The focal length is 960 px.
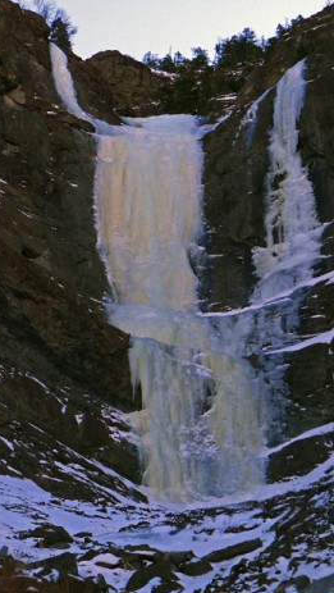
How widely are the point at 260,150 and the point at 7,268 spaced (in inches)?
593

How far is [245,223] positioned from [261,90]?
9398mm

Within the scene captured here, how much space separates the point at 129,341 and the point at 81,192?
35.7 ft

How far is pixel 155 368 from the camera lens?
33.0 metres

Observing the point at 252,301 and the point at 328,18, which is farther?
the point at 328,18

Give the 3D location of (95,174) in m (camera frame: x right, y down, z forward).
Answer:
(-3.22, -5.47, 43.00)

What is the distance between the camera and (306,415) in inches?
1290

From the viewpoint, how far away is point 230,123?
45.0 meters

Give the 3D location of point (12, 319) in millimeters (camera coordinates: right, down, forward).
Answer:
(-4900, 729, 30317)

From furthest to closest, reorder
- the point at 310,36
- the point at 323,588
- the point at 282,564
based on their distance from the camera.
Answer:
1. the point at 310,36
2. the point at 282,564
3. the point at 323,588

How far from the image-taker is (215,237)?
4162 centimetres

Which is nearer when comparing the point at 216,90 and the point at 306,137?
the point at 306,137

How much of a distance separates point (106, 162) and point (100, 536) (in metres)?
28.1

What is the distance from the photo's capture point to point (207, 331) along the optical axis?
3633cm

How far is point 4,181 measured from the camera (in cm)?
3883

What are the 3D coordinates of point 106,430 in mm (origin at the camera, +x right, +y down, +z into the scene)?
(-1890, 4225, 30084)

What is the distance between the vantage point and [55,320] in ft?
104

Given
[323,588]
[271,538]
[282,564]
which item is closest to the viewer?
[323,588]

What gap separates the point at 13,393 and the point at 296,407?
10.5 m

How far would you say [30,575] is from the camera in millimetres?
9394

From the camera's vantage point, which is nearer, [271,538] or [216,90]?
[271,538]

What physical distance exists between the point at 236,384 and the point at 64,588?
2522 centimetres

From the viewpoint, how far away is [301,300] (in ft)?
117
